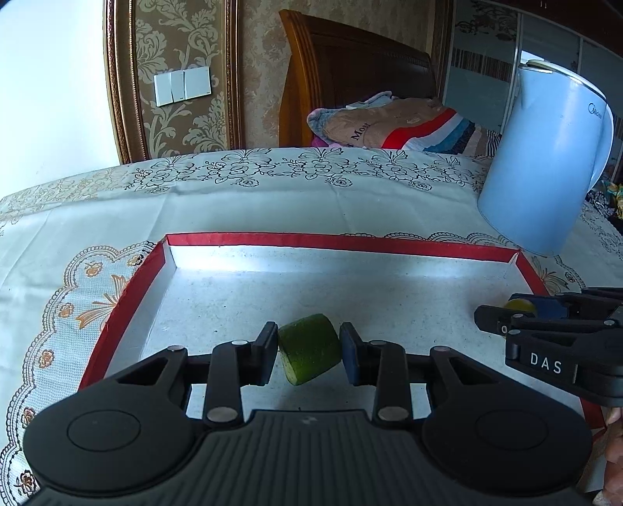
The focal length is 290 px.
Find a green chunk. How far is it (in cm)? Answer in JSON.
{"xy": [310, 348], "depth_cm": 13.8}
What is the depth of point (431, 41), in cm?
186.8
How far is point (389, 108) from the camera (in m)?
1.161
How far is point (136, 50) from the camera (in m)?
0.489
